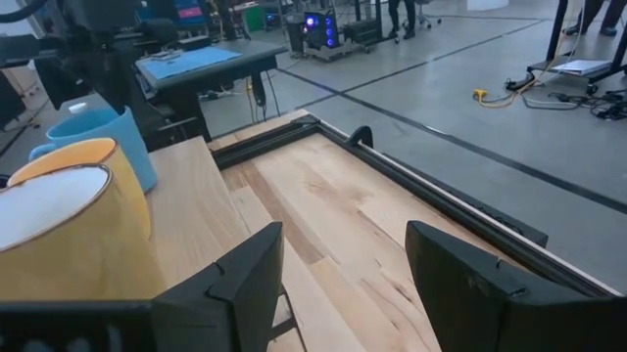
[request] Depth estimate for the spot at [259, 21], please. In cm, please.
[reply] ~535.7cm
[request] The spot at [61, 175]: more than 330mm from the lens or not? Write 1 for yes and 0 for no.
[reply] 0
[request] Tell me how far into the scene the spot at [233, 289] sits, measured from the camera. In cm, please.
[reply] ~6.2cm
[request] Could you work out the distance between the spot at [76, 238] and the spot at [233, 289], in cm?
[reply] ~16.8cm
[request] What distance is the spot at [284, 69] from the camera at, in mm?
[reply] ~4643mm
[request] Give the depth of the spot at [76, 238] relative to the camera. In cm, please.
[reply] ~17.9cm
